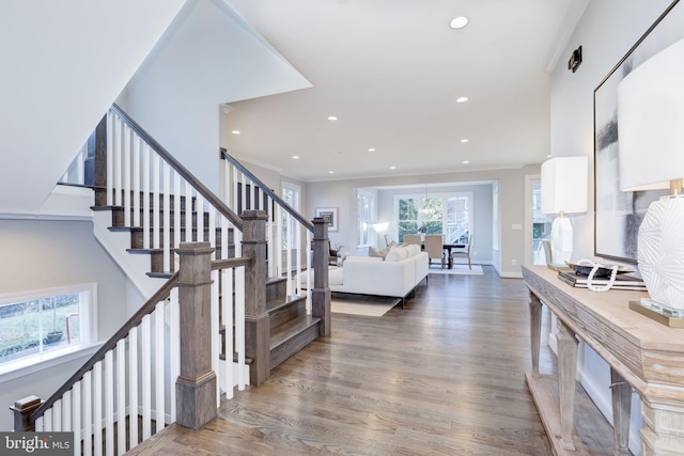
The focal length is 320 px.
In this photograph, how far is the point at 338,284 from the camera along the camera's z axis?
5.07m

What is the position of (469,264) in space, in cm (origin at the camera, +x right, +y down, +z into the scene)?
(332, 95, 835)

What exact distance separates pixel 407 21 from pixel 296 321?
2.69 meters

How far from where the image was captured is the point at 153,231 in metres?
3.02

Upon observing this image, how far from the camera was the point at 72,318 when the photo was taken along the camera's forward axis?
144 inches

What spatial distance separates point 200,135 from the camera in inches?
147

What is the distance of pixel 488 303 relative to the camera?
477 cm

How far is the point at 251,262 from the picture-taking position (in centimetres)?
221

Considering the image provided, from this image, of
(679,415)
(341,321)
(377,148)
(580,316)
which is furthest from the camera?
(377,148)

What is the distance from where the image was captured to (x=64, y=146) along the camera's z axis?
2.23 metres

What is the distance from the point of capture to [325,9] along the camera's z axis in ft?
7.27

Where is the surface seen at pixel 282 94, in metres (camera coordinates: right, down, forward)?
(-0.67, -1.51, 3.63)

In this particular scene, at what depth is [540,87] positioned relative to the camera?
337 cm

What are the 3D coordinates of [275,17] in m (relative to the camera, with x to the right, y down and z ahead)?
(-0.49, -1.53, 2.33)

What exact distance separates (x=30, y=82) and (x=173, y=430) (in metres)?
2.01

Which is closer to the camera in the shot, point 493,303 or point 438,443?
point 438,443

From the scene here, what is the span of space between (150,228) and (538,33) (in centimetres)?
362

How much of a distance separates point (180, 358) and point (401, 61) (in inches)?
112

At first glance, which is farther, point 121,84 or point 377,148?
point 377,148

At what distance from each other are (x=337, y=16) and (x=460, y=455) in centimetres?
279

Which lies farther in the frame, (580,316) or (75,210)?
(75,210)

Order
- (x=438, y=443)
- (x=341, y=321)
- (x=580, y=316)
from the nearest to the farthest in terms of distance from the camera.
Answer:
(x=580, y=316) → (x=438, y=443) → (x=341, y=321)

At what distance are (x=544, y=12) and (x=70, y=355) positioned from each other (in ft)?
17.7
